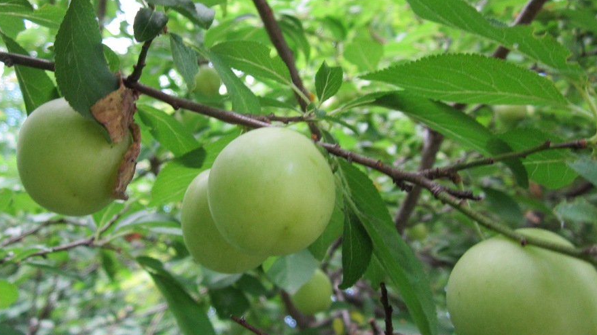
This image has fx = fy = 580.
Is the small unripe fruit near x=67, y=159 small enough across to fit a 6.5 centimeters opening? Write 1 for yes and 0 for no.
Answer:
1
